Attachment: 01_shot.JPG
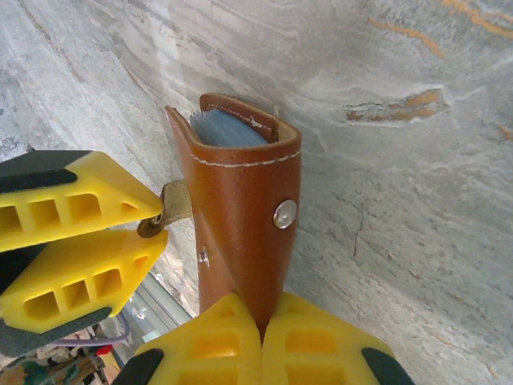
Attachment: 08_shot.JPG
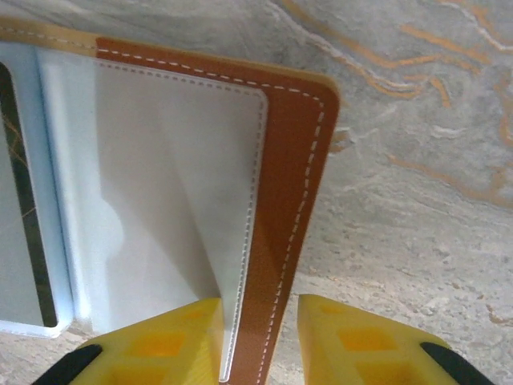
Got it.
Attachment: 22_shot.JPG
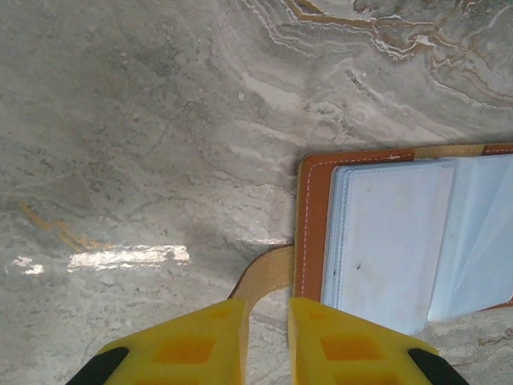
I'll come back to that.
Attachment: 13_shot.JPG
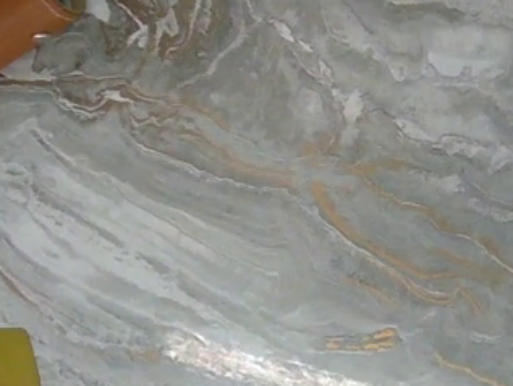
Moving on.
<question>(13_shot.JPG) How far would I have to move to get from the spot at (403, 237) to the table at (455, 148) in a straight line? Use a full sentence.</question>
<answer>Between the spot at (403, 237) and the table at (455, 148), the distance is 3.1 cm.</answer>
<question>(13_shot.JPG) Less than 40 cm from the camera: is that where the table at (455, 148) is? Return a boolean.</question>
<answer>True</answer>
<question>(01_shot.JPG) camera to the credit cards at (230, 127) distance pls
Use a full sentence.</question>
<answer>Relative to the camera, the credit cards at (230, 127) sit at a depth of 9.8 cm.</answer>
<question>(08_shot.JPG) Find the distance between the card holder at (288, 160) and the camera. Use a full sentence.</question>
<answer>The camera depth at the card holder at (288, 160) is 6.9 cm.</answer>
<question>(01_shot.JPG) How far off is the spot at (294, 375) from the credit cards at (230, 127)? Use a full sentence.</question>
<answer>The distance separating the credit cards at (230, 127) and the spot at (294, 375) is roughly 6.9 cm.</answer>
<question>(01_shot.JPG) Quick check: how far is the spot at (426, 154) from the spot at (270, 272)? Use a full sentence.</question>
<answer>The spot at (270, 272) lies at a distance from the spot at (426, 154) of about 4.5 cm.</answer>
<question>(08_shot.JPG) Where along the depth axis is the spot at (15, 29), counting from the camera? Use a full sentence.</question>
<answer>The camera sees the spot at (15, 29) at a depth of 7.5 cm.</answer>
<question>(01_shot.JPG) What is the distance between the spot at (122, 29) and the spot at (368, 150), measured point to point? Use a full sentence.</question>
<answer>The vector from the spot at (122, 29) to the spot at (368, 150) has a length of 13.7 cm.</answer>
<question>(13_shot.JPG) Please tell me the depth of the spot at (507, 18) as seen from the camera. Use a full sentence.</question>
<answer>By my estimate, the spot at (507, 18) is 16.5 cm from the camera.</answer>
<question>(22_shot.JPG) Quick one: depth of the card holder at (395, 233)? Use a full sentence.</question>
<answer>Along the camera's viewing axis, the card holder at (395, 233) is 15.2 cm out.</answer>
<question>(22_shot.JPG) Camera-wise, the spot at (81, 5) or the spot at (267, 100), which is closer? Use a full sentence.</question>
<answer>Checking the spot at (81, 5) against the spot at (267, 100), the one with less depth is the spot at (81, 5).</answer>
